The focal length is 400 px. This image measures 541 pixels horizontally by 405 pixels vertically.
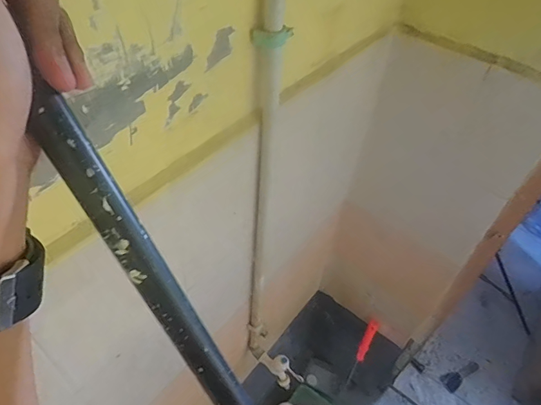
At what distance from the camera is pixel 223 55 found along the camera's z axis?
449 millimetres

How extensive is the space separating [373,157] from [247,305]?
48.0 cm

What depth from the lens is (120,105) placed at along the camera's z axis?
1.221 ft

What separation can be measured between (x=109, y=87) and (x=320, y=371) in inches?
68.56

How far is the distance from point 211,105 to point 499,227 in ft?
3.069

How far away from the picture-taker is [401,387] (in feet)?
5.973

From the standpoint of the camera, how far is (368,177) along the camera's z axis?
41.64 inches

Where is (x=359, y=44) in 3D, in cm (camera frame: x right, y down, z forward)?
(14.3, -25.4, 64.5)

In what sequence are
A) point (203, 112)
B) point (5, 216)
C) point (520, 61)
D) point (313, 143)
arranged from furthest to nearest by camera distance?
point (313, 143)
point (520, 61)
point (203, 112)
point (5, 216)

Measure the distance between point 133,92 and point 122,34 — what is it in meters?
0.055

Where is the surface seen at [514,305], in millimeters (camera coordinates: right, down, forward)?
(1236, 524, 2036)

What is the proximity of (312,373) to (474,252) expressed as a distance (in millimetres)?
1051

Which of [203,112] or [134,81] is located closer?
[134,81]

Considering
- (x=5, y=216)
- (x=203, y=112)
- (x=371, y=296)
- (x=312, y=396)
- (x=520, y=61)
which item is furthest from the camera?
(x=312, y=396)

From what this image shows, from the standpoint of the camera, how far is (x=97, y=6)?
310 millimetres

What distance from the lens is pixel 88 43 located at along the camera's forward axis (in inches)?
12.60

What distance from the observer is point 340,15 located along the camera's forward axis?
796mm

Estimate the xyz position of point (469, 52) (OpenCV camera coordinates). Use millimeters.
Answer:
(371, -280, 747)

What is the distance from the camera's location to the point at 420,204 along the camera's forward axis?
104.3cm

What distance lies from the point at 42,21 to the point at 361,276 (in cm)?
129.3

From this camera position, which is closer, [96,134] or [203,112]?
[96,134]

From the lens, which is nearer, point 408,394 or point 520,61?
point 520,61

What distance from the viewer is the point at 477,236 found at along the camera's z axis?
1.060 meters
